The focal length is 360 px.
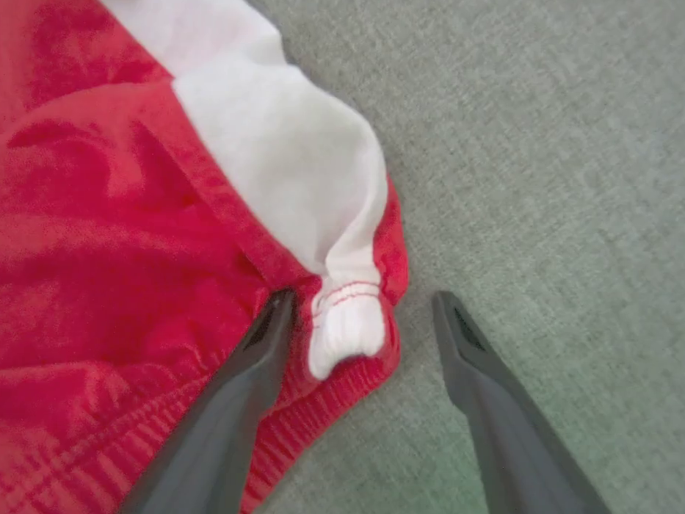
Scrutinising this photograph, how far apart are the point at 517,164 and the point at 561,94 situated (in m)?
0.023

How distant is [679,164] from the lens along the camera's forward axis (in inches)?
3.66

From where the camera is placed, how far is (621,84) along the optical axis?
0.094m

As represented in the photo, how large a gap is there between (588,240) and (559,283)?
0.014 meters

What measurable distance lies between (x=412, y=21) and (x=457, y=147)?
37mm

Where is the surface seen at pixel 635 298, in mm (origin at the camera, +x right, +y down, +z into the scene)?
(79, 11, 92)

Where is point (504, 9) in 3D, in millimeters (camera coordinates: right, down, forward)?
(45, -69, 96)

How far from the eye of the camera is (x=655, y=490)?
3.59 inches

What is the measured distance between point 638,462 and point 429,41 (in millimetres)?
129

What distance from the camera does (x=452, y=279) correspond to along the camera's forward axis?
0.313ft

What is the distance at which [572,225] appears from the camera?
9.3 centimetres

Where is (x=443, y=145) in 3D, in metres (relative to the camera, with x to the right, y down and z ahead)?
(0.027, -0.030, 0.097)

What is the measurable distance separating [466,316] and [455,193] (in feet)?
0.109

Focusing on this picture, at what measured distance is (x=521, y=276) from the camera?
92 mm

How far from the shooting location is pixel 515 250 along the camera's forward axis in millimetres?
93

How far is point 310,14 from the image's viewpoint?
101 millimetres

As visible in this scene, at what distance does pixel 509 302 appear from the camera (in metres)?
0.093

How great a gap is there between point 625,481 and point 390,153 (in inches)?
4.35
